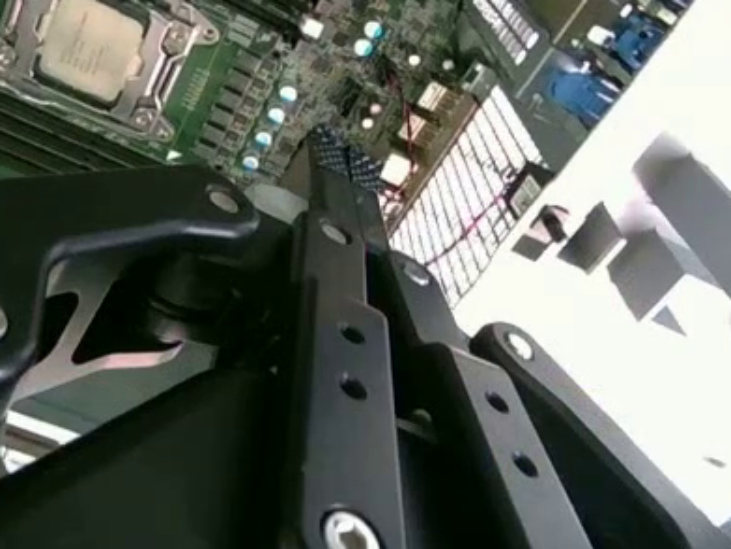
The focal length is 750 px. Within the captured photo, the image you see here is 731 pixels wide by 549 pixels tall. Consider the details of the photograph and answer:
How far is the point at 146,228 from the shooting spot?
0.313 feet

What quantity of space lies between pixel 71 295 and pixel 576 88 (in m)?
0.185

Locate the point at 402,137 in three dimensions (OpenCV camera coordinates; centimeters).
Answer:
(1.7, -6.5, 35.1)

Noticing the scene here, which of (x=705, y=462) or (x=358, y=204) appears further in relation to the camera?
(x=705, y=462)

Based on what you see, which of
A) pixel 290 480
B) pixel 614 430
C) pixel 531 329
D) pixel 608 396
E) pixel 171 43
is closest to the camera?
pixel 290 480

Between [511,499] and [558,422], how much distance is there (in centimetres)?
3.2

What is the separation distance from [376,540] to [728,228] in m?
0.346

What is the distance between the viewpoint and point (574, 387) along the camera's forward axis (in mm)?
116

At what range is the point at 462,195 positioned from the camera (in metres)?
0.302

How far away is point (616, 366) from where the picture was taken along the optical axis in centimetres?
49.7

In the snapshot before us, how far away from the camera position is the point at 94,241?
0.288ft

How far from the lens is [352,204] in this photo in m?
0.136

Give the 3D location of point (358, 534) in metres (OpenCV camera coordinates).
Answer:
(-0.001, 0.023, 0.066)

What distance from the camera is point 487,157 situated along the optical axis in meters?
0.297

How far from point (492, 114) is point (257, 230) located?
0.213 metres

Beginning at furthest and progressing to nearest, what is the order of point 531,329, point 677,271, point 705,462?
1. point 705,462
2. point 531,329
3. point 677,271

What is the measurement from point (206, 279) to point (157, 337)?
0.036 ft

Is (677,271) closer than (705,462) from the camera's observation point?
Yes

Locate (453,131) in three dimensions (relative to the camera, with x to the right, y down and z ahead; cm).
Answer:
(3.9, -6.4, 33.5)

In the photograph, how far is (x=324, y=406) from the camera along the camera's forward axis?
0.255ft

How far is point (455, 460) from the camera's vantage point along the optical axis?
0.089 m

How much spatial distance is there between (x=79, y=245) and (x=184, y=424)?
27mm

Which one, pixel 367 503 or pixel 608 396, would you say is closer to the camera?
pixel 367 503
